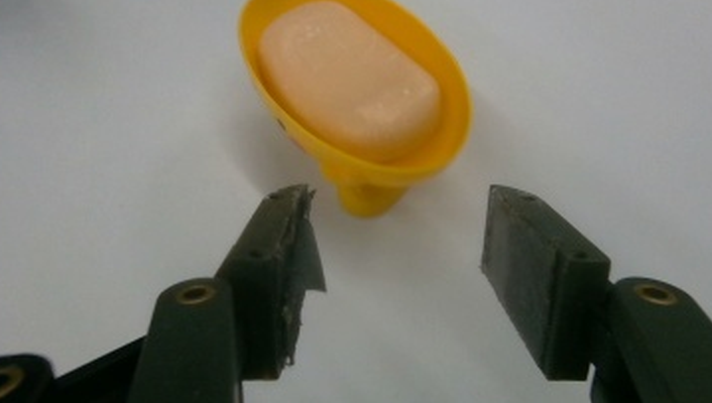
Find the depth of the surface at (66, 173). 8.6 in
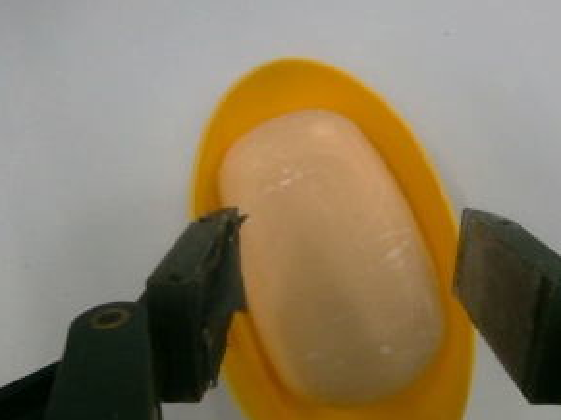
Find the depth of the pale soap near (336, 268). 5.6 in
